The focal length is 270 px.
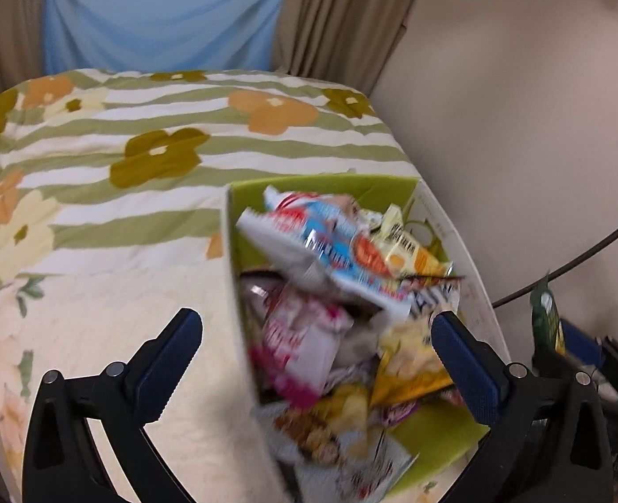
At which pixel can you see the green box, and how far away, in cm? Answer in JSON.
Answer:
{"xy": [434, 446], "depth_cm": 20.6}

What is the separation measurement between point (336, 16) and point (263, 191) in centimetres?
118.7

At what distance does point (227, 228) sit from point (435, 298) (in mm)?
187

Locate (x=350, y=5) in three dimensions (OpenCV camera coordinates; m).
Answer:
(0.182, -1.130, 0.869)

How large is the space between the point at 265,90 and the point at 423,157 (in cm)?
68.8

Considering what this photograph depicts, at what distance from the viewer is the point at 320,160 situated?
788mm

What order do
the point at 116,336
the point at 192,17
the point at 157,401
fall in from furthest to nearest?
the point at 192,17
the point at 116,336
the point at 157,401

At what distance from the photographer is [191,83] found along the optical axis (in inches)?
31.53

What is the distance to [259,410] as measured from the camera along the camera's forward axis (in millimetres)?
158

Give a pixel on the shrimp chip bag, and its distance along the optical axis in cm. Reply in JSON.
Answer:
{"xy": [318, 251], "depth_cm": 15.9}

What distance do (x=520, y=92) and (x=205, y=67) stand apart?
1.377m

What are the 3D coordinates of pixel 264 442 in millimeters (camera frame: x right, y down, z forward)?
(-31, 130, 150)

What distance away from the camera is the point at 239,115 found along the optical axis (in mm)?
756

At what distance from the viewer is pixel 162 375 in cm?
7.7

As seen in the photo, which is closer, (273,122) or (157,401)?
(157,401)

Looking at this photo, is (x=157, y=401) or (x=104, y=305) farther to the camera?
(x=104, y=305)

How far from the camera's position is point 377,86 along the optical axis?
1.188 metres

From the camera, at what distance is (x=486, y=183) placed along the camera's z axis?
29.47 inches

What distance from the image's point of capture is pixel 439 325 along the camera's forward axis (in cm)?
10.3

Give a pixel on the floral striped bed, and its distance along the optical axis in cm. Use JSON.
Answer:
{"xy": [96, 175], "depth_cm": 54.9}
